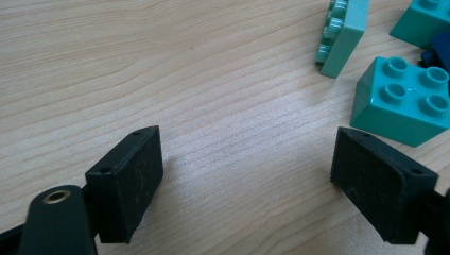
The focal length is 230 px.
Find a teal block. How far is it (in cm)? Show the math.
Location: (403, 100)
Edges: (394, 139), (413, 65)
Span in the image = √((413 − 394)² + (139 − 65)²) = 76 px
Real span ≈ 3.6 cm
Distance = focal length × real span ÷ span in the image = 230 × 3.6 ÷ 76 = 10.9 cm
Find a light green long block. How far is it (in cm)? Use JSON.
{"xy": [344, 32], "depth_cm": 10.6}
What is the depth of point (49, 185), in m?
0.100
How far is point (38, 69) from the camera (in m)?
0.132
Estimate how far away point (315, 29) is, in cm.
15.0
